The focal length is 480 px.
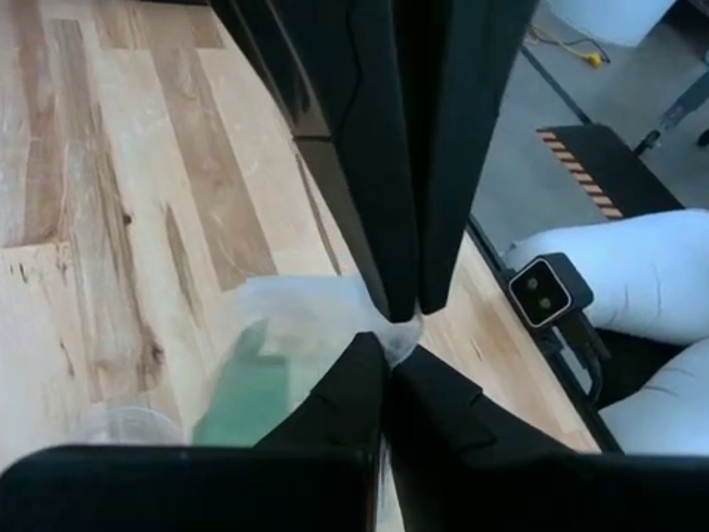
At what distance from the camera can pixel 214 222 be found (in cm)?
35.3

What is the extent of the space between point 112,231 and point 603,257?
597 mm

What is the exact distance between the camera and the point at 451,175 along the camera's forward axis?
7.8 cm

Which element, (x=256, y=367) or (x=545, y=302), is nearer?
(x=256, y=367)

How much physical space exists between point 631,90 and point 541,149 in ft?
3.498

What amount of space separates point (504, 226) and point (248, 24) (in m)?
1.621

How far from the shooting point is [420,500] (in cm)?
7.3

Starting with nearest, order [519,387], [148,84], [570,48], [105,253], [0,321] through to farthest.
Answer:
1. [0,321]
2. [105,253]
3. [519,387]
4. [148,84]
5. [570,48]

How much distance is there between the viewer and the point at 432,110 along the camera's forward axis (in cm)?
7.4

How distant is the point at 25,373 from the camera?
250mm

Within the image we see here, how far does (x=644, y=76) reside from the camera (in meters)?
2.812

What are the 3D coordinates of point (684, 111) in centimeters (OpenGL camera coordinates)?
(144.6, 67.8, -219.3)

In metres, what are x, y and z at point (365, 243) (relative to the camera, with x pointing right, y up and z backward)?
(0.002, 0.004, -0.080)

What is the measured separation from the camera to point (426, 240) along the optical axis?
3.24 inches

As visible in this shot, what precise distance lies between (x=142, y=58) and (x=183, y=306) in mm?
273

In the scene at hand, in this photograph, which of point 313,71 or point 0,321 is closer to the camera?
point 313,71

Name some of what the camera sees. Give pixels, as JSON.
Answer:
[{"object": "clear bag", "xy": [395, 339]}]

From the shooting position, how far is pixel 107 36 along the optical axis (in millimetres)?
439
